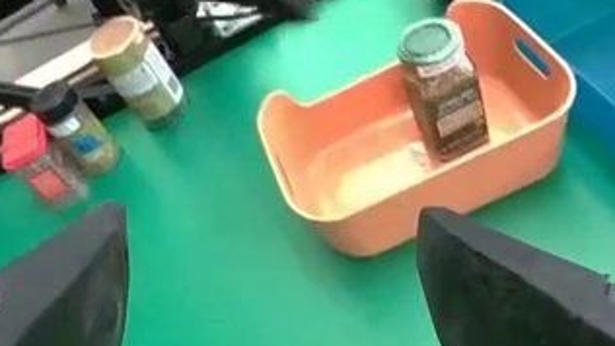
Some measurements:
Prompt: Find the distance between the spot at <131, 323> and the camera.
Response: The depth is 20.6 in.

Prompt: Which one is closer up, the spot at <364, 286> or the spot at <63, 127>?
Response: It looks like the spot at <364, 286> is nearer.

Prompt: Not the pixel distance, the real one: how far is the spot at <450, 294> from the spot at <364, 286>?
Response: About 15.1 in apart.

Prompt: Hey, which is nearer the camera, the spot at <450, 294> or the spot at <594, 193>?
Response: Looks like the spot at <450, 294>.

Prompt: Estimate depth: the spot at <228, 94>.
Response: 26.0 in from the camera.

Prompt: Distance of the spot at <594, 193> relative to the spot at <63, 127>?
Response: That's roughly 17.9 in.

